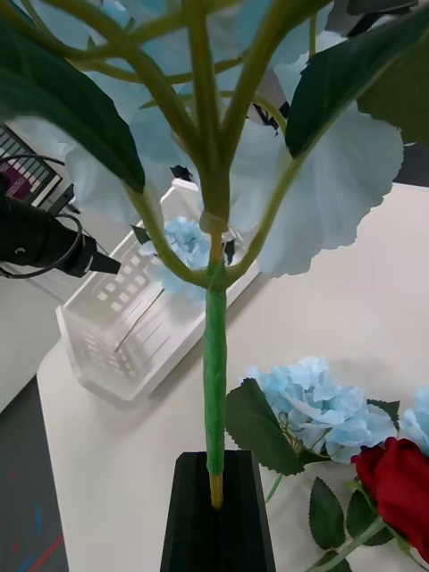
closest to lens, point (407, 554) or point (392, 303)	point (407, 554)
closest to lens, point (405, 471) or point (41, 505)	point (405, 471)
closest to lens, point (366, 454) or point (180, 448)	point (366, 454)
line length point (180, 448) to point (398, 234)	16.3 inches
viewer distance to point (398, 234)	18.6 inches
